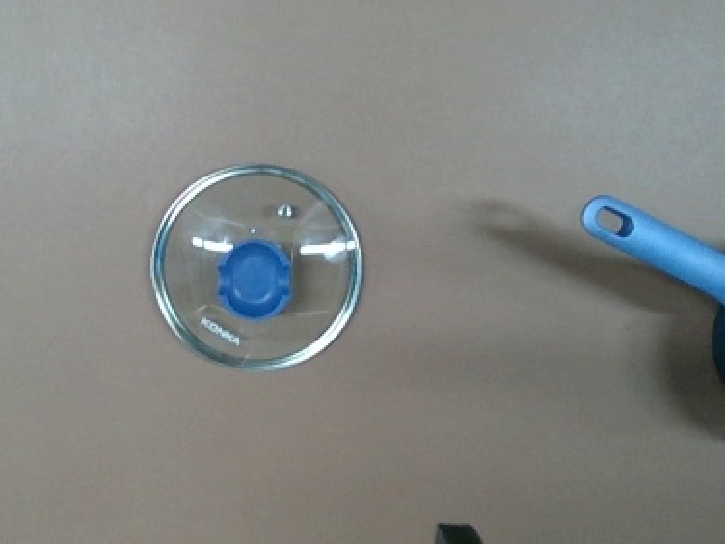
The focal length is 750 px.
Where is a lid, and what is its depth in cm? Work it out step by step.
Pixel: (259, 261)
Endpoints: (151, 267), (361, 267)
Size in the image = 361 - 151 = 210 px
Actual size ~ 17.4 cm
Distance from the camera = focal length * actual size / size in the image = 750 * 17.4 / 210 = 62.1 cm
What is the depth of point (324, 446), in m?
0.647
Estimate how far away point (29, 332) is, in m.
0.633
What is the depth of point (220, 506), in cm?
65.8
